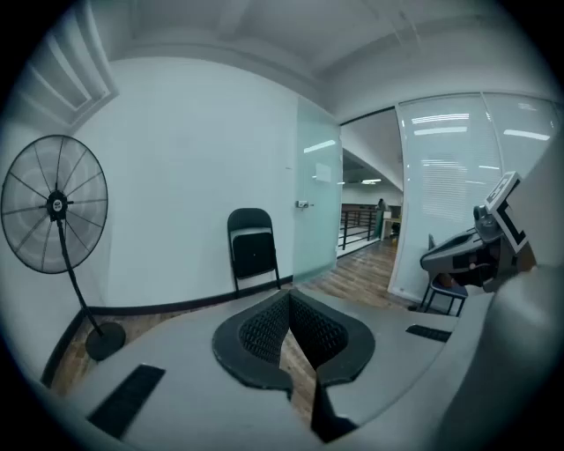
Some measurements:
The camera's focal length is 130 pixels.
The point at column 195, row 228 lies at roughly 1.028 meters from the camera.
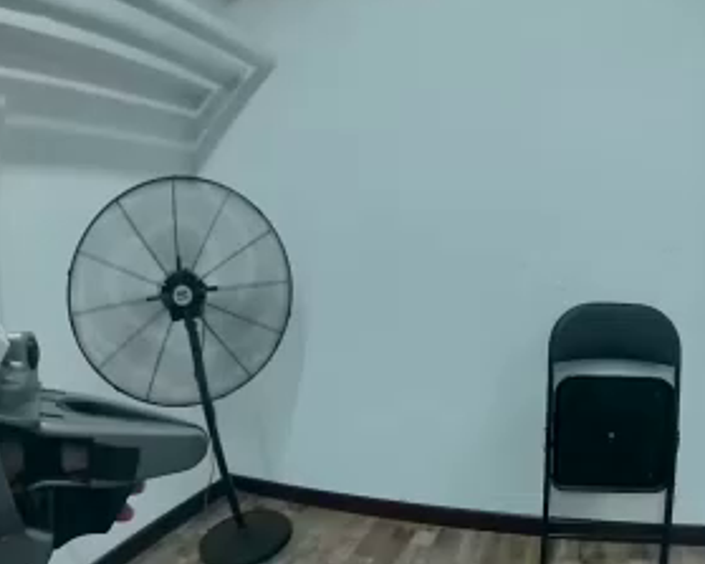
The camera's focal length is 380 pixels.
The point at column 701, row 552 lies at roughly 0.764 meters from the camera.
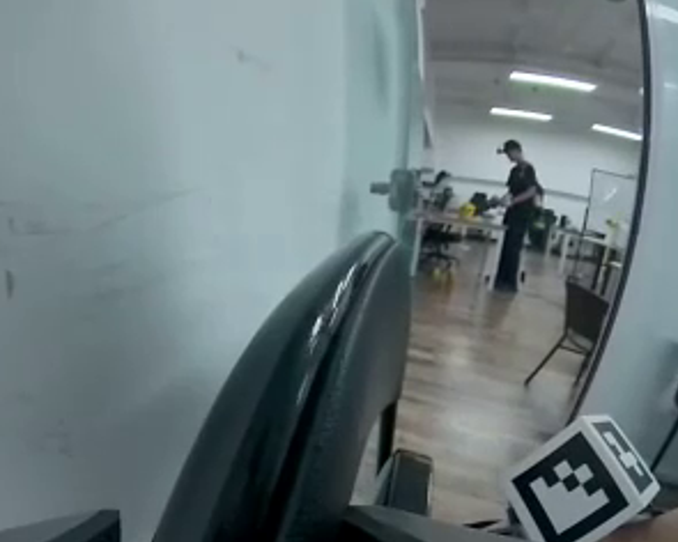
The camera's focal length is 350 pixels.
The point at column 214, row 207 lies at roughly 0.311 meters from the camera.
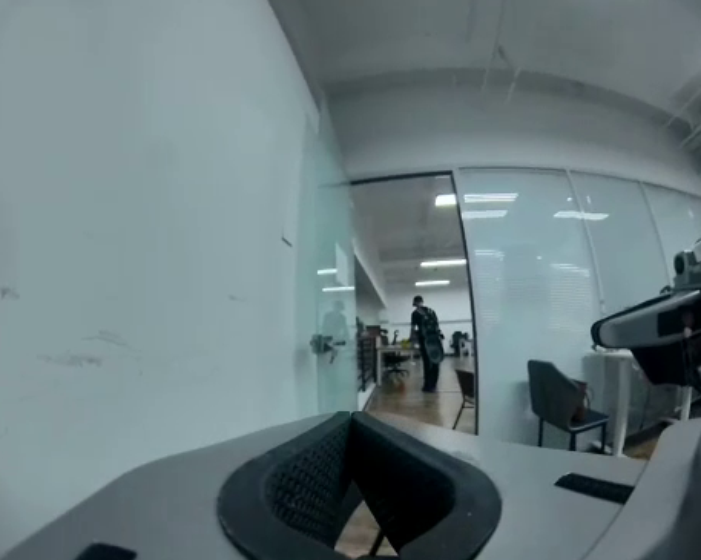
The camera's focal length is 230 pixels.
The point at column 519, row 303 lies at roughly 1.499 meters from the camera.
